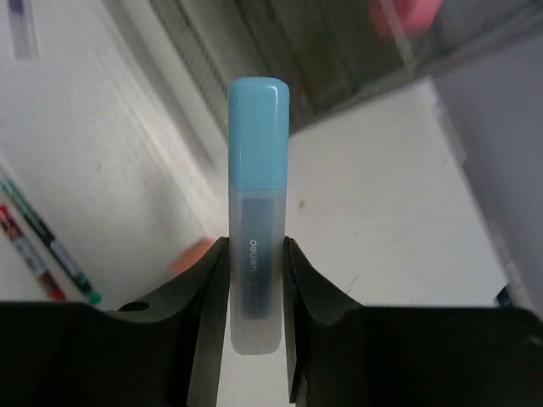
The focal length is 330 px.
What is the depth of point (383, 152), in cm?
37.9
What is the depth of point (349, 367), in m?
0.040
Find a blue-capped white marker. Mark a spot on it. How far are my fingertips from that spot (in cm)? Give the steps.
Where the fingertips would meet: at (257, 245), depth ≈ 14.9 cm
Blue-capped white marker: at (257, 99), depth ≈ 12.1 cm
Ahead = object depth - fingertip depth = 12.1 - 14.9 = -2.8 cm
Right of the fingertips ≈ 0.1 cm
Down from the fingertips ≈ -5.6 cm
Straight-line distance = √(ahead² + right² + down²) = √((-2.8)² + 0.1² + (-5.6)²) = 6.3 cm
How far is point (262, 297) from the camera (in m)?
0.136
